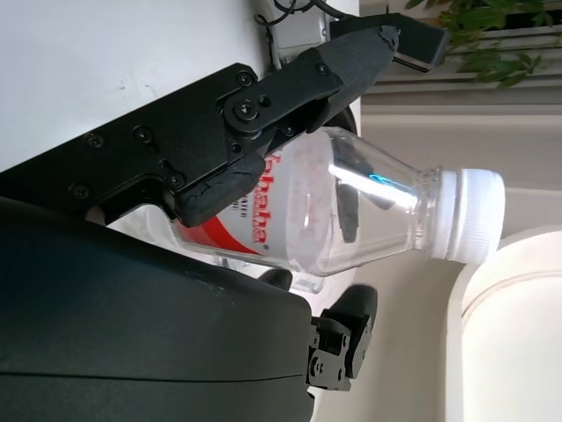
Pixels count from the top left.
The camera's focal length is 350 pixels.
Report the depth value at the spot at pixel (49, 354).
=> 47 millimeters
